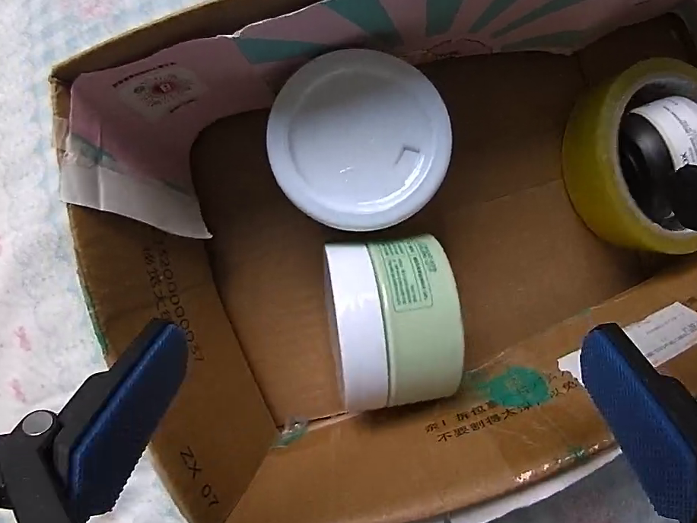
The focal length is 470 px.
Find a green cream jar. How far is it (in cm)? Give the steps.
Position in the image: (392, 294)
Opposite edges: (331, 329), (461, 312)
Span in pixels = sqrt((461 - 331)^2 + (329 - 312)^2) = 131 px
True span: about 4.4 cm
Distance from the camera = focal length * true span / span in pixels = 470 * 4.4 / 131 = 15.8 cm
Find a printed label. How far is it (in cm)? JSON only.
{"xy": [675, 329], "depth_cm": 16.1}
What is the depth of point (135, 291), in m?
0.140
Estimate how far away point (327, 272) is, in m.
0.167
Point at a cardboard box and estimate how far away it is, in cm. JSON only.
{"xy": [261, 456], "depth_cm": 17.2}
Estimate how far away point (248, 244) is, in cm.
21.0
